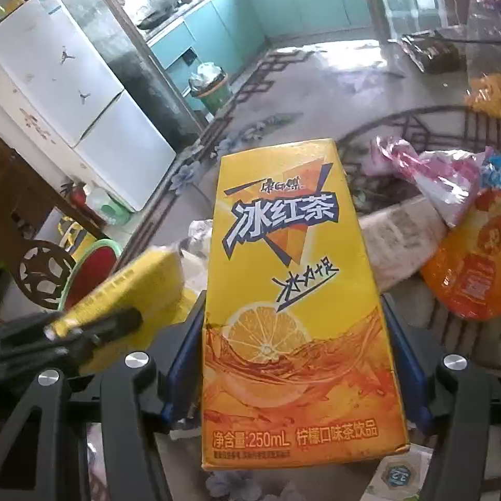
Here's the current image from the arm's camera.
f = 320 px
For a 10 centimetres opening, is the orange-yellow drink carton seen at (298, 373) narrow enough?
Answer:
Yes.
